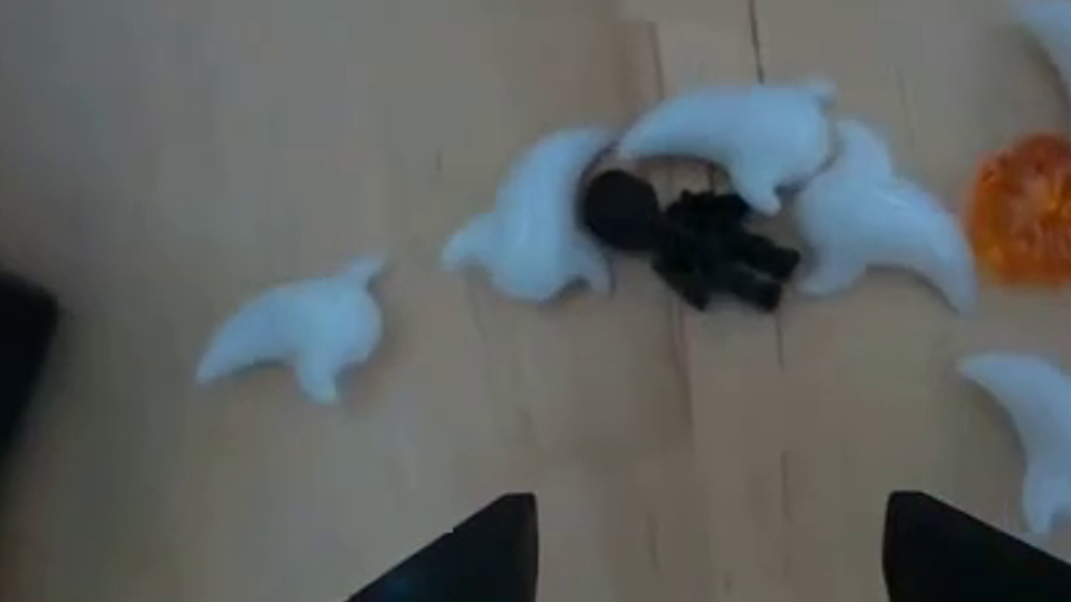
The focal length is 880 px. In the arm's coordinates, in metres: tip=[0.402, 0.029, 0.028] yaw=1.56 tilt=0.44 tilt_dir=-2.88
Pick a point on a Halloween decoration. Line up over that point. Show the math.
Halloween decoration: pixel (763, 190)
Where the gripper would land: (715, 502)
Error right in the picture ≈ 0.008 m
Error up in the picture ≈ 0.046 m
Picture right, in the arm's axes = (cos(yaw), sin(yaw)) = (cos(1.56), sin(1.56)) = (0.011, 1.000)
Picture up, in the arm's axes = (-sin(yaw), cos(yaw)) = (-1.000, 0.011)
Move = error right · picture right + error up · picture up = 0.008 · (0.011, 1.000) + 0.046 · (-1.000, 0.011) = (-0.046, 0.009) m
New position = tip + move = (0.402, 0.029) + (-0.046, 0.009) = (0.356, 0.038) m
Distance to move = √((-0.046)² + 0.009²) = 0.047 m
Lined up already (within 0.02 m)? 0.047 ≥ 0.02, so no
